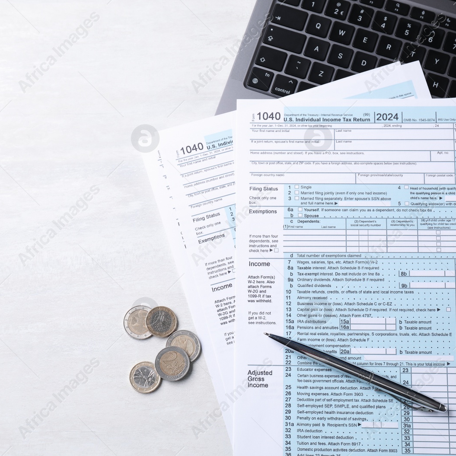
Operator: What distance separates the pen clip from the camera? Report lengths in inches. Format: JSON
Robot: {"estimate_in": 19}
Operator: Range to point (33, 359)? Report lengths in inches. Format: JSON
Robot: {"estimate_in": 20}
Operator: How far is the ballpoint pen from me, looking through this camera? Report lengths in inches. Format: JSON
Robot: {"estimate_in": 19}
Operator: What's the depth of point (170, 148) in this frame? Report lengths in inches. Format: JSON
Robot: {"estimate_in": 20}
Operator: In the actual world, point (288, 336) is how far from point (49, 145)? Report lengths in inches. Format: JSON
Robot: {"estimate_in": 10}
